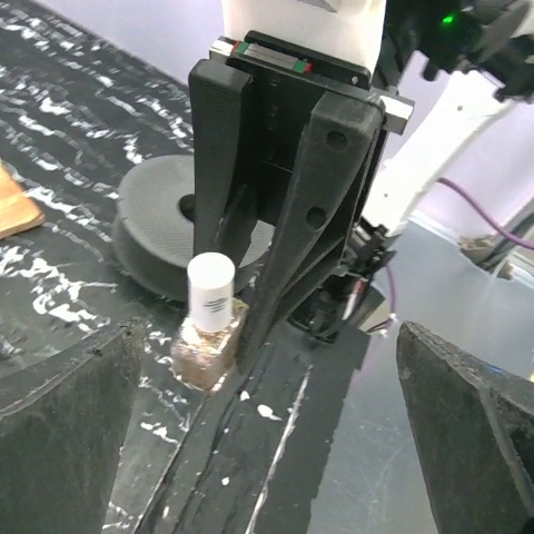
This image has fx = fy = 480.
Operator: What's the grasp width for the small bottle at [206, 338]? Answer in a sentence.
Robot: That'd be about 0.022 metres.
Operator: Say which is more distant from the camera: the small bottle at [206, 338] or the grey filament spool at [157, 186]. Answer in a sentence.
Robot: The grey filament spool is farther.
